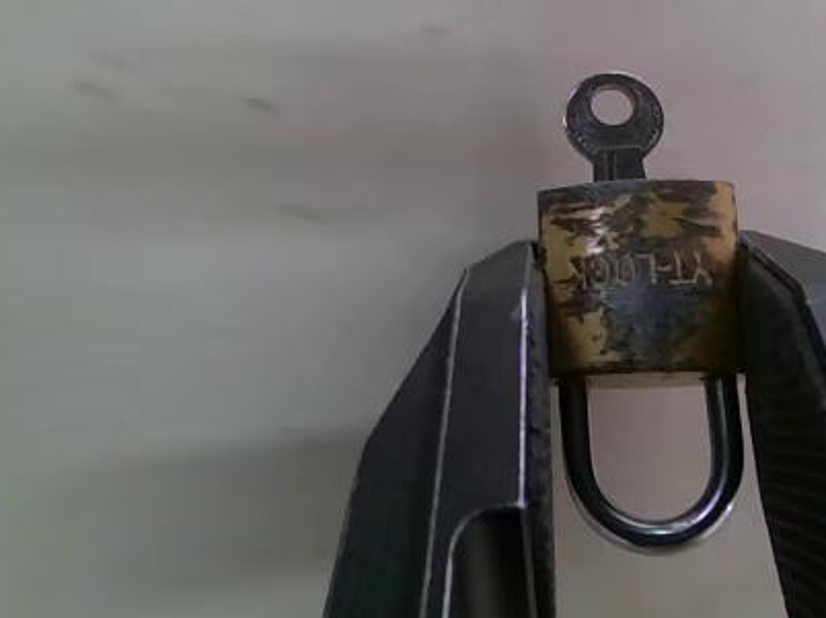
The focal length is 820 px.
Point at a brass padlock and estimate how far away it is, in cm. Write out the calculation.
Location: (637, 249)
Endpoints: (631, 77), (656, 551)
Size in the image = √((656 − 631)² + (551 − 77)²) = 475 px
Actual size ≈ 5.5 cm
Distance = focal length × actual size / size in the image = 820 × 5.5 / 475 = 9.5 cm
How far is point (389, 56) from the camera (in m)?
0.114
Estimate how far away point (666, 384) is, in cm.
9.6
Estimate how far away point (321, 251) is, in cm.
10.6
